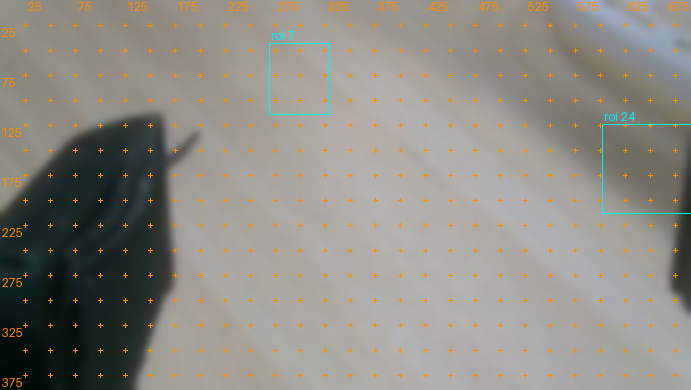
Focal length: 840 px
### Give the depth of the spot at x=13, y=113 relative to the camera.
~32.9 cm

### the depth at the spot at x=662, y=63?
~25.7 cm

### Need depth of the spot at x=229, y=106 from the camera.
~31.0 cm

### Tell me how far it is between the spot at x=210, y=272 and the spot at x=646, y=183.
~13.9 cm

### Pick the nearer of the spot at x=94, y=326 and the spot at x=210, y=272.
the spot at x=94, y=326

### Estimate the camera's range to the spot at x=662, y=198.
~25.6 cm

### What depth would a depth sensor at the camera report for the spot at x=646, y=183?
~26.0 cm

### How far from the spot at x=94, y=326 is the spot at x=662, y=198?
~21.9 cm

